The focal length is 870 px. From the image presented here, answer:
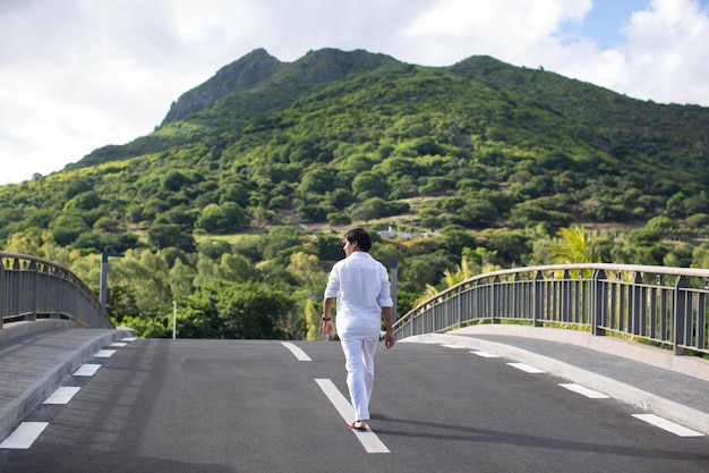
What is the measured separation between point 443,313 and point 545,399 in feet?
46.9

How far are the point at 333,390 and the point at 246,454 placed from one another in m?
2.66

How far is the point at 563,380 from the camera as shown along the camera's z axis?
375 inches

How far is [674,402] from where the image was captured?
7.45 metres

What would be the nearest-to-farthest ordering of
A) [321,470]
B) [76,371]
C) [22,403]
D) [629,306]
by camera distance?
[321,470], [22,403], [76,371], [629,306]

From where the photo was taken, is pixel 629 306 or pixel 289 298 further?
pixel 289 298

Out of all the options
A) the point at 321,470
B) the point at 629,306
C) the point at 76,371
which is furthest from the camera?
the point at 629,306

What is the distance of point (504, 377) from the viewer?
385 inches

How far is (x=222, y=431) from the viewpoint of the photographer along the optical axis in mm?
6648

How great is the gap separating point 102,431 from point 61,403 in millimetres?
1162

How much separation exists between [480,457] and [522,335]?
9372 millimetres

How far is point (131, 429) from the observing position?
667 centimetres

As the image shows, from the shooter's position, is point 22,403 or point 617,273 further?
point 617,273

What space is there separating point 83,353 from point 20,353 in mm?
740

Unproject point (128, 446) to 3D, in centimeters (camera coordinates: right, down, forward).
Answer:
(-160, 148, 614)

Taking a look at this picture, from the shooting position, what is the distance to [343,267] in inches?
275

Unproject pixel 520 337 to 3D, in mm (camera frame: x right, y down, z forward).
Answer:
(2747, 1669, 14391)

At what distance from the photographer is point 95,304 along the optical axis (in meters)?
22.9

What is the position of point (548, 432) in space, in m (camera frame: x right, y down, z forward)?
(1.53, 1.54, 6.85)

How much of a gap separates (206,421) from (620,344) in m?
6.14

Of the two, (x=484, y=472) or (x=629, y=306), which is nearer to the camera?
(x=484, y=472)

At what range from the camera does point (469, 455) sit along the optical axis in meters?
6.08

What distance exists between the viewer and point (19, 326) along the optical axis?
12055 millimetres
